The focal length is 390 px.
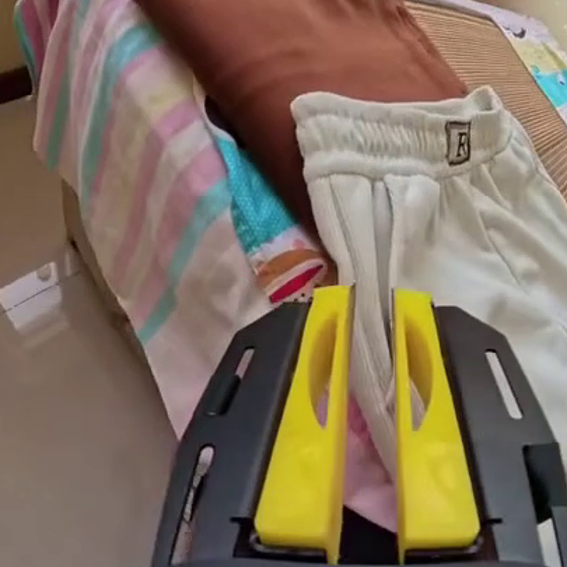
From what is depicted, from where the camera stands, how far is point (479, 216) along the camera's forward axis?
1.226 ft

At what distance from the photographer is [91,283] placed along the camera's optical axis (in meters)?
0.925

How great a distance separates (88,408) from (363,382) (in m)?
0.799

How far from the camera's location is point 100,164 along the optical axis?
1.294 feet

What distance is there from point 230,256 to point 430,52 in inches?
16.71

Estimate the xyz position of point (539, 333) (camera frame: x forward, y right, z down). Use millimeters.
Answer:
(352, 265, 52)

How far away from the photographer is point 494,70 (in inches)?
27.75

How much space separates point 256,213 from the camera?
290mm

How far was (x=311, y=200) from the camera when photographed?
0.857ft

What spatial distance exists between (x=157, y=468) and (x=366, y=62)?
0.857 meters

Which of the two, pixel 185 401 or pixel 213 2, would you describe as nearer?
pixel 213 2

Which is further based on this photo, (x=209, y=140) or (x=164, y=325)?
(x=164, y=325)

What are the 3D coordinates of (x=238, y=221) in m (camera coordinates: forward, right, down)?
(0.292, -0.034, -0.045)

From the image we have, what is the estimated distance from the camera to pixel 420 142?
31.8 cm

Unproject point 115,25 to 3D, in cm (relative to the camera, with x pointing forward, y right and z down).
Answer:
(30.9, -16.5, -23.0)

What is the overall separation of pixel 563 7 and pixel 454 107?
1.767 metres

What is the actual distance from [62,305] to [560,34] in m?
2.163

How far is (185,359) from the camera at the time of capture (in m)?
0.457

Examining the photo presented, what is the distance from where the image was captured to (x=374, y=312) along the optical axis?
22.8 centimetres

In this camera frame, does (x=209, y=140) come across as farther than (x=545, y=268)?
No

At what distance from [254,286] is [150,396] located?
68.9 cm
